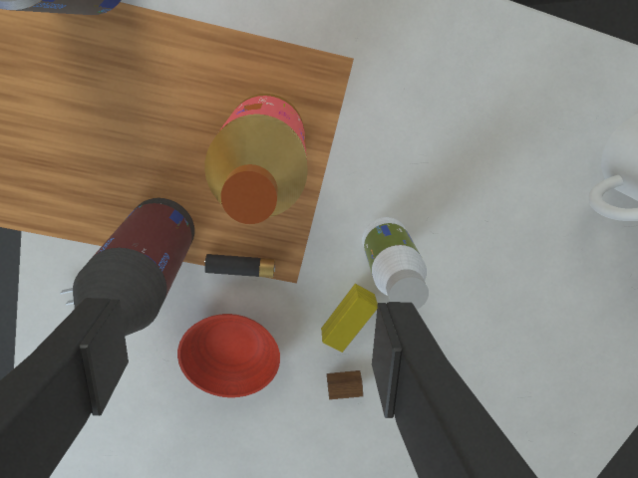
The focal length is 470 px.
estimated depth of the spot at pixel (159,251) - 34.8cm
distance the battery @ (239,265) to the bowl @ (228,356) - 11.8cm
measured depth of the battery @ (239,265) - 43.8cm
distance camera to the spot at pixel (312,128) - 40.6cm
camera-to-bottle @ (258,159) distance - 26.3cm
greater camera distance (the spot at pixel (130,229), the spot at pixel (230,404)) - the spot at pixel (230,404)
